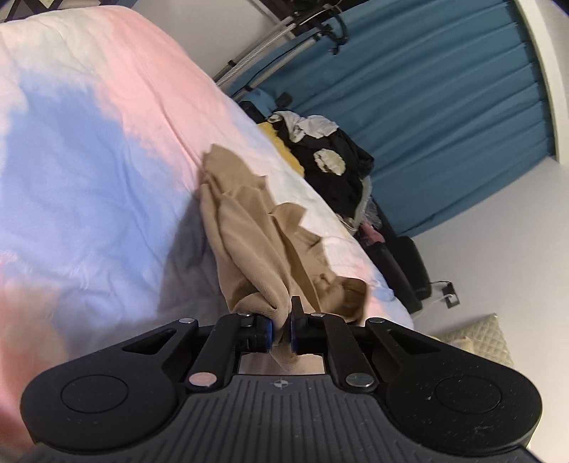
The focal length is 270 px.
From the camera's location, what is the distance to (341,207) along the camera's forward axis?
1.33m

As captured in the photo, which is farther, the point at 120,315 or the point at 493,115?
the point at 493,115

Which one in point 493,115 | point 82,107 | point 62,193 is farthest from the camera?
point 493,115

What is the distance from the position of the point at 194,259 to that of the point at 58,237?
0.497 feet

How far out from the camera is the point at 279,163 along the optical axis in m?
0.61

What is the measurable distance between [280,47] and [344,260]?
1.06 meters

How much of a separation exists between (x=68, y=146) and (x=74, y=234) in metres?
0.10

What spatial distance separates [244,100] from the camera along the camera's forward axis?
1175 millimetres

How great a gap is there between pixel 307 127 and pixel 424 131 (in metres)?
0.85

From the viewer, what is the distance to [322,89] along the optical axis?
138.2 cm

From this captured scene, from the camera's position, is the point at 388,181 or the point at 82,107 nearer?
the point at 82,107

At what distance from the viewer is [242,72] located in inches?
46.12

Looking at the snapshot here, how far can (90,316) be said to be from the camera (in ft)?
0.53

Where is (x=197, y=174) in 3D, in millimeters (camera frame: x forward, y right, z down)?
(355, -117, -90)

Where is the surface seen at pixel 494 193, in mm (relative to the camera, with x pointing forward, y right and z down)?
(1645, 1758, -369)

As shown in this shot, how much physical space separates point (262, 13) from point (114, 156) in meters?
1.48

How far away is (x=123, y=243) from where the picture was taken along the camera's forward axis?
220mm

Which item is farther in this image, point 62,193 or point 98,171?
point 98,171

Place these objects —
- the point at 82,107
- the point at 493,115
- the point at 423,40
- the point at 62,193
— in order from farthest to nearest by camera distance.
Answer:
the point at 493,115, the point at 423,40, the point at 82,107, the point at 62,193

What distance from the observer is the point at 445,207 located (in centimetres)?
183.6

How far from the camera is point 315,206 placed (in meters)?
0.69

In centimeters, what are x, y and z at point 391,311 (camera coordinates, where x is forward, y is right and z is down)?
(83.1, 37.6, 24.8)

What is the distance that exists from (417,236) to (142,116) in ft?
7.14
